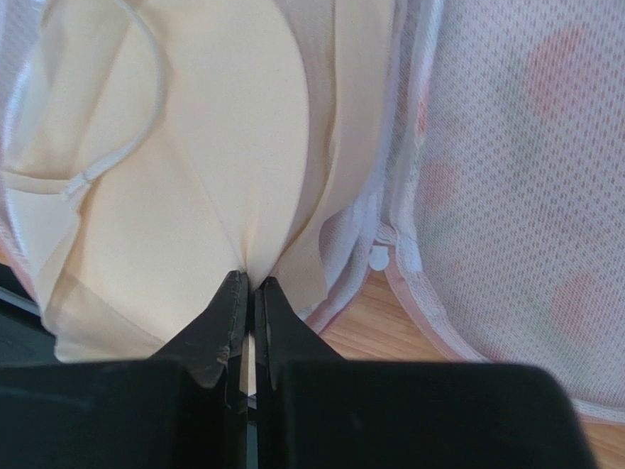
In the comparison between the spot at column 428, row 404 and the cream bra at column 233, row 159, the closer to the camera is the spot at column 428, row 404.
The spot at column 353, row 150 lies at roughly 15.5 cm from the camera.
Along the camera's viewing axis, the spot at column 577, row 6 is 16.0 cm out.
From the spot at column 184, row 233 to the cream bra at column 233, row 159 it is 3.4 cm.
